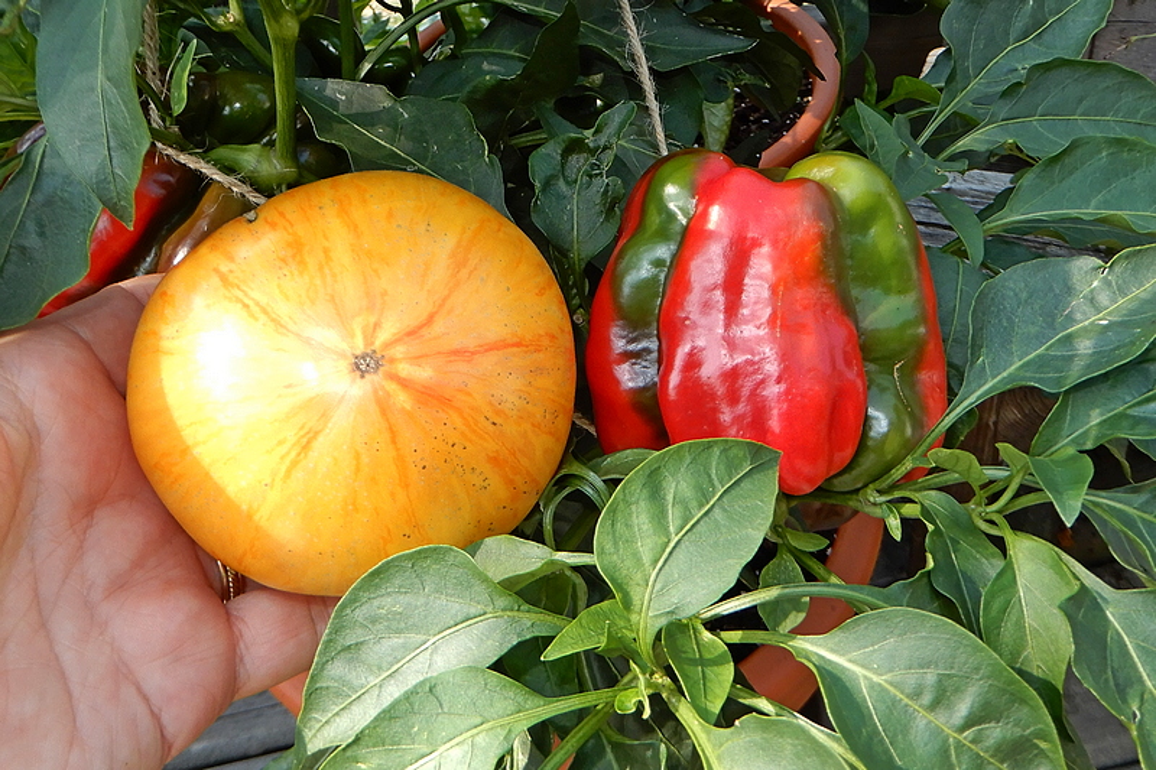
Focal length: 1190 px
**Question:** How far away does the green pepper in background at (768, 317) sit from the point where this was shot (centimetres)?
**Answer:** approximately 28.0 centimeters

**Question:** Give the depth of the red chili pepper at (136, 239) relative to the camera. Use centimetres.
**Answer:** approximately 34.2 centimeters

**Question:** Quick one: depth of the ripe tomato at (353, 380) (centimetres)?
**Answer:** approximately 26.3 centimeters

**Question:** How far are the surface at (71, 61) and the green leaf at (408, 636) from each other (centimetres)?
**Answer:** approximately 13.3 centimeters

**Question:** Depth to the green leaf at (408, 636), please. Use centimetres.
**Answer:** approximately 24.7 centimeters

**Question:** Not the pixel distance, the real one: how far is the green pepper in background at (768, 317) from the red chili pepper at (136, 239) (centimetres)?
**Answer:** approximately 18.5 centimeters

